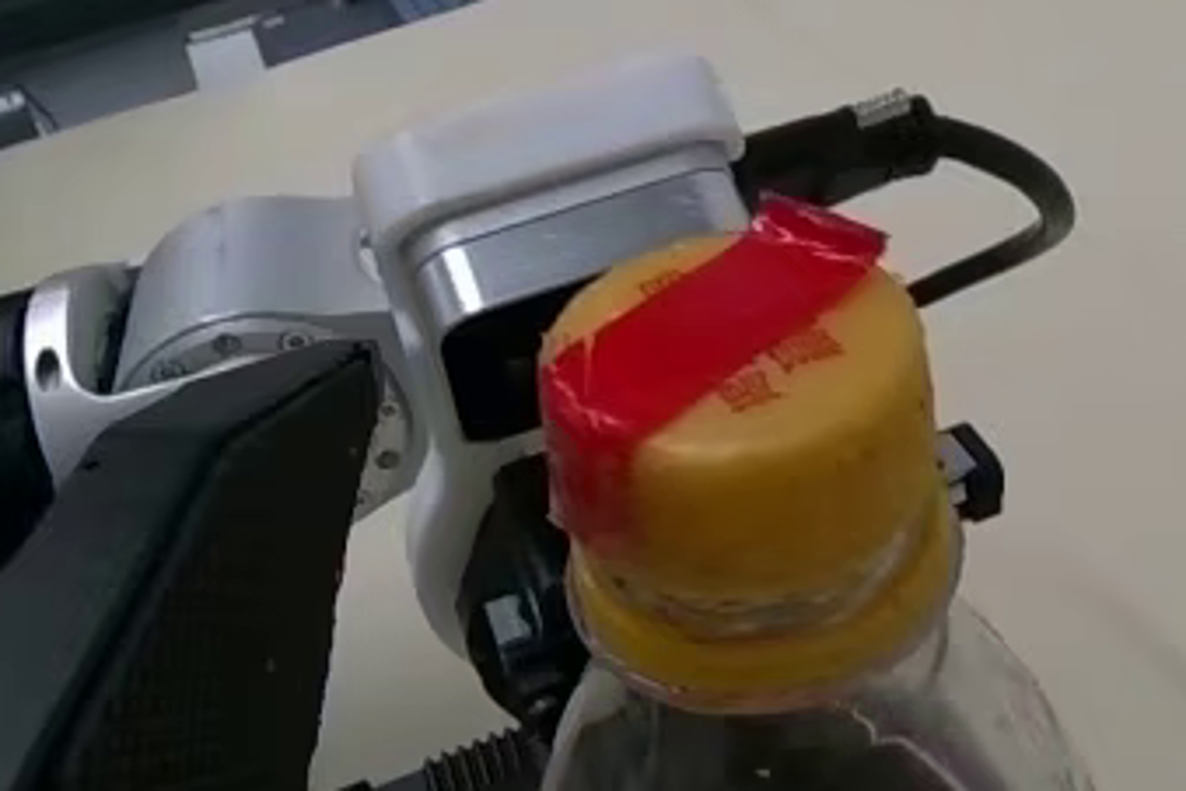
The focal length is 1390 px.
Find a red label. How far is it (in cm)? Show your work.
Pixel: (718, 330)
Edge pixels: (554, 477), (850, 220)
Apparent size = sqrt((850 - 554)^2 + (477 - 220)^2) = 392 px
Real size: about 3.0 cm
Depth = focal length * real size / apparent size = 1390 * 3.0 / 392 = 10.6 cm
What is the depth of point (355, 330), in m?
0.247
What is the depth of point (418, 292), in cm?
16.9
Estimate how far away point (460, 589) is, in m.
0.211
